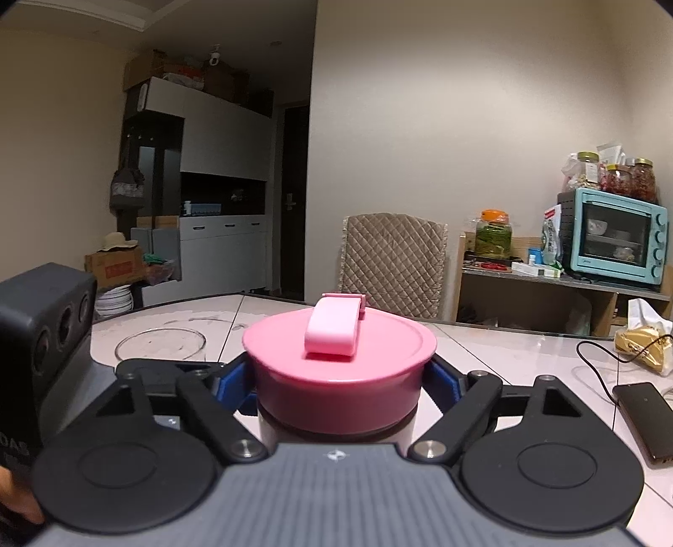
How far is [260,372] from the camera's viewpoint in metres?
0.118

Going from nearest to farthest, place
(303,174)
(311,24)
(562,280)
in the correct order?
(562,280) < (311,24) < (303,174)

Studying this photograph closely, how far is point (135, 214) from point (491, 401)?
2644 millimetres

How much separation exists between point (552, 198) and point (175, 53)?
2.754 m

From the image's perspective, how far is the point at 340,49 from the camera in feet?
4.121

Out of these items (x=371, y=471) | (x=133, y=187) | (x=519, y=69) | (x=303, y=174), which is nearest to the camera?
(x=371, y=471)

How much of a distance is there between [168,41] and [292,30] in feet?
3.130

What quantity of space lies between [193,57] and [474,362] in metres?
2.825

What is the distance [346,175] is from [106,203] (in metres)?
1.794

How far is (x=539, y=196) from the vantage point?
42.14 inches

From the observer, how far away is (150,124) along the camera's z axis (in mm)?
1861

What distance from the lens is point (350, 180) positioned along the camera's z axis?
4.547ft

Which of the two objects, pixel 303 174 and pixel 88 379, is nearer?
pixel 88 379

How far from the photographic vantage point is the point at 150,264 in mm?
2012

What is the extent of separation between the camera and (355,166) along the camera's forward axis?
4.476 ft

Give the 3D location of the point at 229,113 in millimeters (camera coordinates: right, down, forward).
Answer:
(-951, -1472, 2314)

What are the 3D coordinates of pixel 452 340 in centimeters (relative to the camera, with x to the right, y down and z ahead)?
(19.4, 9.7, 50.8)

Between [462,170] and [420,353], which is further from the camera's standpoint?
[462,170]

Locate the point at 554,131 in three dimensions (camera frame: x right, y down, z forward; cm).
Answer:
(91.5, -64.4, 97.8)

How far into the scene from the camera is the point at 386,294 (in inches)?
48.96

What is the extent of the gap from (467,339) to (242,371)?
1.555 ft

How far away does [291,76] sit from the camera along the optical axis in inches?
97.04

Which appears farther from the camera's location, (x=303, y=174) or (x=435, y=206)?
(x=303, y=174)
